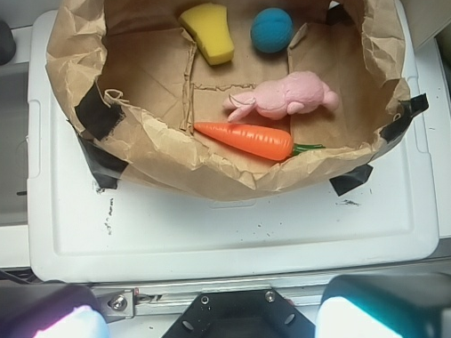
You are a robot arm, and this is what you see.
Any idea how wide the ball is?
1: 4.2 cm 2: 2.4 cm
1
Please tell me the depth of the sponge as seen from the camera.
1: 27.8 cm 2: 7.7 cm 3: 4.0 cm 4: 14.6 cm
1
